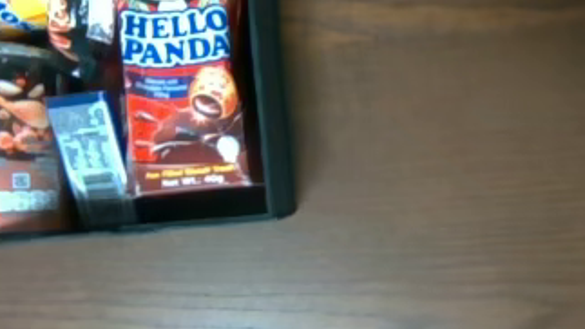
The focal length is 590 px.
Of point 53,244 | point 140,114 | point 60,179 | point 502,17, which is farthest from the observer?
point 53,244

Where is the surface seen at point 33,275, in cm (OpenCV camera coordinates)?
(-16.2, 7.2, 39.4)

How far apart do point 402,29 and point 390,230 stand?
5.02 inches

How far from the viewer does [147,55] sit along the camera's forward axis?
0.986 ft

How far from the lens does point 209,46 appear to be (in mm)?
296

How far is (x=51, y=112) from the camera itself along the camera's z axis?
0.34 meters

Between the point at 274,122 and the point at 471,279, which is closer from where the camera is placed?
the point at 274,122

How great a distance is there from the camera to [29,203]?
1.083ft

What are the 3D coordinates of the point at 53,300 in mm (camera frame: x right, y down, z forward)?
(-150, 88, 391)

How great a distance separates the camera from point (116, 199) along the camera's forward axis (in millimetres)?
340

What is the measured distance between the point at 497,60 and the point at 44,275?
0.32m

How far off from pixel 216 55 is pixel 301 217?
4.89 inches

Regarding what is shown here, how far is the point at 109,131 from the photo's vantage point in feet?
1.08

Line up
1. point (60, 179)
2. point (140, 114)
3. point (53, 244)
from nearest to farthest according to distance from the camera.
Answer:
point (140, 114) < point (60, 179) < point (53, 244)

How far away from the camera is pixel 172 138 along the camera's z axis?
0.30 meters

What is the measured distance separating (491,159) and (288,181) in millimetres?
128

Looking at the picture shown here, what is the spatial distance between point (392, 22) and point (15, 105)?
8.67 inches

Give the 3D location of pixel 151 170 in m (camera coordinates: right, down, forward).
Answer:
(-0.068, 0.004, 0.302)

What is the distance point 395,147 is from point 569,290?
0.14m

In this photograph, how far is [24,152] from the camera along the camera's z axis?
33.4 centimetres

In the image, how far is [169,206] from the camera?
334 millimetres

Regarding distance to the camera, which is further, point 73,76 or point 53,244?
point 53,244

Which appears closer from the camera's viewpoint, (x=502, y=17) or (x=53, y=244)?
(x=502, y=17)
